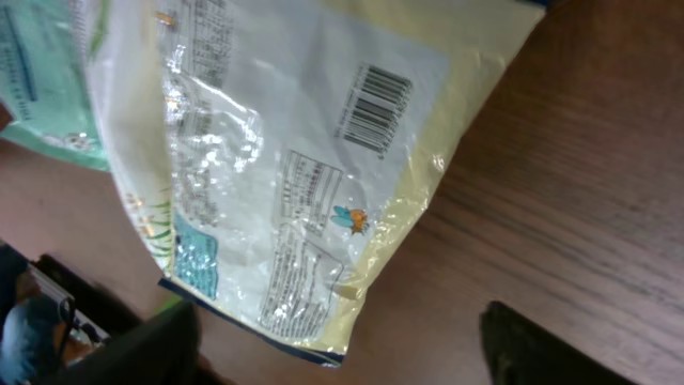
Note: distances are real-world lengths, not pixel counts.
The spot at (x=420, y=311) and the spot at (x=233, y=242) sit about 4 inches from each other.
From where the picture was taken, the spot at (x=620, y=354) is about 6 inches away.
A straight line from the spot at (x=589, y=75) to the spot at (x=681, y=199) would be 2 inches long.
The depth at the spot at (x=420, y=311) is 7 inches.
